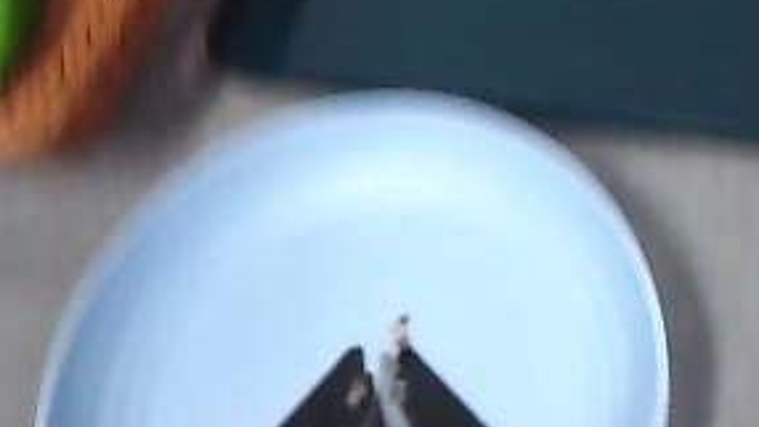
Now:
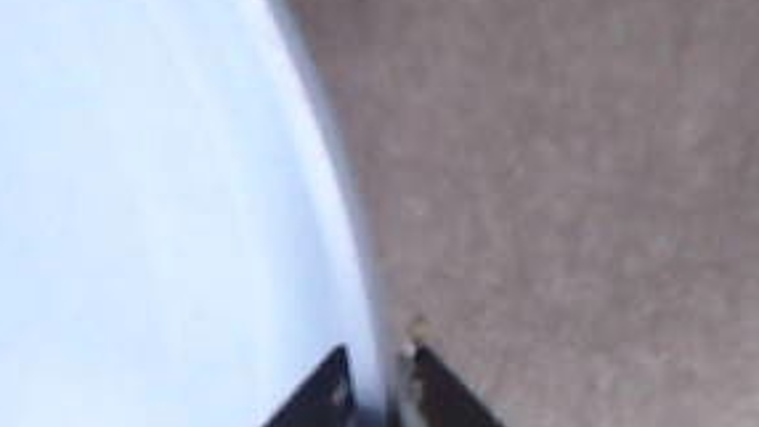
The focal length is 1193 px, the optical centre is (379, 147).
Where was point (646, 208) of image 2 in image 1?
[721, 355]
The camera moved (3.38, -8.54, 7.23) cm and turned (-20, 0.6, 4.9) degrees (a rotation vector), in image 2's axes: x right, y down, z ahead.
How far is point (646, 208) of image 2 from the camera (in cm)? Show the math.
In image 1: (721, 355)
Lens distortion: small
Without the rotation = (721, 355) rotated by (20, -0.6, -4.9) degrees = (708, -95)
Disparity in y = -95 − 208 = -303 px
Pixels from centre = -95 − 147 = -242 px
Depth = (focal length × move down − pixels from centre × move ahead) / disparity = (1193 × (-8.54) − (-242) × 7.23) / (-303) = (-10188.22 − (-1749.66)) / (-303) = -8438.56 / (-303) = 27.9 cm
